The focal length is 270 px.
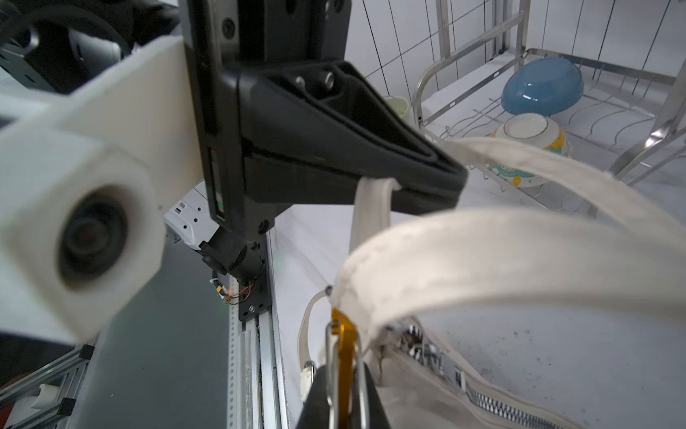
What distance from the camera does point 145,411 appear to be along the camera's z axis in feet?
1.625

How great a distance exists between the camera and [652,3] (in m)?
0.419

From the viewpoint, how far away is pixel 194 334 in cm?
55.6

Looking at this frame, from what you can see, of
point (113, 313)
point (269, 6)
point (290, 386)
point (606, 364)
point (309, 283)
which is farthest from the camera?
point (309, 283)

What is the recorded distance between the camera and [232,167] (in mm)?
109

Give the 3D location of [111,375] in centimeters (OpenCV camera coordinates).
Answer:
(-50.3, 32.8, 58.2)

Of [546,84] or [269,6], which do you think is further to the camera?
[546,84]

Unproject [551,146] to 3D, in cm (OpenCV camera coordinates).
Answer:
(27.6, -8.3, 36.5)

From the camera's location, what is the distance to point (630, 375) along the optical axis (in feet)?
0.926

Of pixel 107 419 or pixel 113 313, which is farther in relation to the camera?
pixel 107 419

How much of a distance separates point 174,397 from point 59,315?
1.922 feet

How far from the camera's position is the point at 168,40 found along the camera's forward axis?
0.290 ft

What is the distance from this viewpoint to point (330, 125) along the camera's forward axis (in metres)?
0.095

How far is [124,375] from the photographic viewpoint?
0.568m

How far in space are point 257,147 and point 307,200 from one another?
2.8 cm

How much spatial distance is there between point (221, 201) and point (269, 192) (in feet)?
0.084

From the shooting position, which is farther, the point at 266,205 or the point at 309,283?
the point at 309,283

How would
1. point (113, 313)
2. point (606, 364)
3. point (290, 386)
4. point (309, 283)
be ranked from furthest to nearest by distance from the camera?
point (309, 283) → point (290, 386) → point (606, 364) → point (113, 313)

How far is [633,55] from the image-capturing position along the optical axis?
469 millimetres

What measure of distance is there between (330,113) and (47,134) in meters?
0.072

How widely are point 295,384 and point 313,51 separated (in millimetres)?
436

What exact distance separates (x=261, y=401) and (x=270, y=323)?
4.60 inches

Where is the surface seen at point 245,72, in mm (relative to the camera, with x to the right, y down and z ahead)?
(-32, -43, 91)
